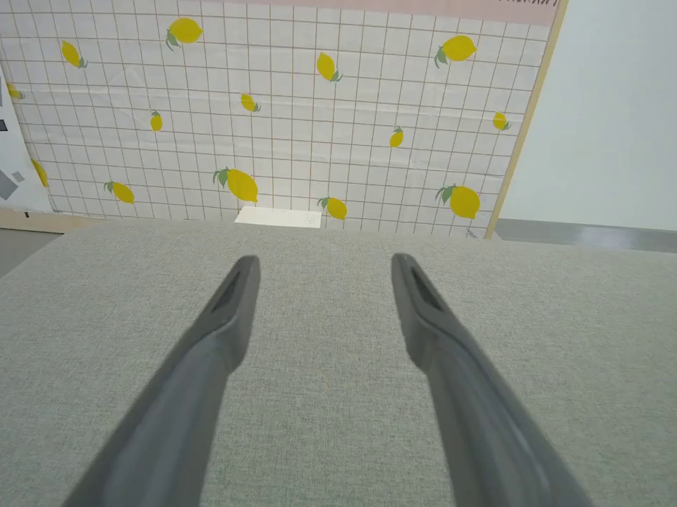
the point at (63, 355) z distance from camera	9.2 in
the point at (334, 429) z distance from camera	8.2 in
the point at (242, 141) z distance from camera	33.6 in
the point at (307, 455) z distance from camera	7.7 in
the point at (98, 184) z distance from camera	36.1 in
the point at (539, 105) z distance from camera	39.0 in
